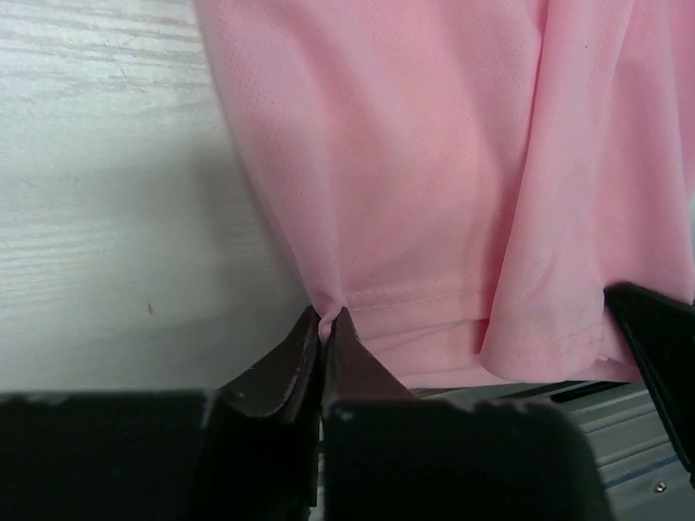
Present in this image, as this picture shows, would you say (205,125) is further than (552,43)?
No

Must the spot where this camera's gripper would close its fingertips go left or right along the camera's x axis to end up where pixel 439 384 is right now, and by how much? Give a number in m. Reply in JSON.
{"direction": "right", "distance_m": 0.043}

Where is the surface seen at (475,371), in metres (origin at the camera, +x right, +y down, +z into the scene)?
(0.055, 0.045, 0.179)

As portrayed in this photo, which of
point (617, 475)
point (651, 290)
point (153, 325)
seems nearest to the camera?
point (153, 325)

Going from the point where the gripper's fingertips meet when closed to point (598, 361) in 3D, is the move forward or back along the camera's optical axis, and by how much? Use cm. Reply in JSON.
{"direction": "forward", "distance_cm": 5.3}

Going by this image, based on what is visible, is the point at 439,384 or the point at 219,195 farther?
the point at 439,384

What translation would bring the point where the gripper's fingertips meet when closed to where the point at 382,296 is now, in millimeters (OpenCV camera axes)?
(19, -6, 7)

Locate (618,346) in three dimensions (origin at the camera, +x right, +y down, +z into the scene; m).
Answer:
(0.130, 0.039, 0.200)

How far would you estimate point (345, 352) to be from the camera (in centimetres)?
9.9

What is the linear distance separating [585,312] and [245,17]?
17.3 centimetres

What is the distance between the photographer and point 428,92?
14.2 cm

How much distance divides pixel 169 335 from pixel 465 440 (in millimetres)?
124

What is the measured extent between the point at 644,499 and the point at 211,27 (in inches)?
14.23

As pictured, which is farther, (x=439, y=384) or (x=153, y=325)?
(x=439, y=384)

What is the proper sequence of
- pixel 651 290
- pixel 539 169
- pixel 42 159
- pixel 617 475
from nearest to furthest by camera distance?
pixel 42 159
pixel 539 169
pixel 651 290
pixel 617 475

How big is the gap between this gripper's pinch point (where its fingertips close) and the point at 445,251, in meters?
0.049

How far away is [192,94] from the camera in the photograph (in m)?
0.120

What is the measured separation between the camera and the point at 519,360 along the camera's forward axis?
16.9 centimetres

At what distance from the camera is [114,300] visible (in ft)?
0.418

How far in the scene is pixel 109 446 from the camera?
3.1 centimetres

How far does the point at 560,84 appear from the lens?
0.150 metres

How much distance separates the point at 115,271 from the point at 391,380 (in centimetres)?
9.0

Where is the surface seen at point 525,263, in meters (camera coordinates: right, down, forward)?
(0.069, -0.001, 0.163)

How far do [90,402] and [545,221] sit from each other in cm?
16.2

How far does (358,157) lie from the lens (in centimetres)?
13.8

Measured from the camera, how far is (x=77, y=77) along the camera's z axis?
109mm

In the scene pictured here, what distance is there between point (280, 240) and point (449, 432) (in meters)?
0.115
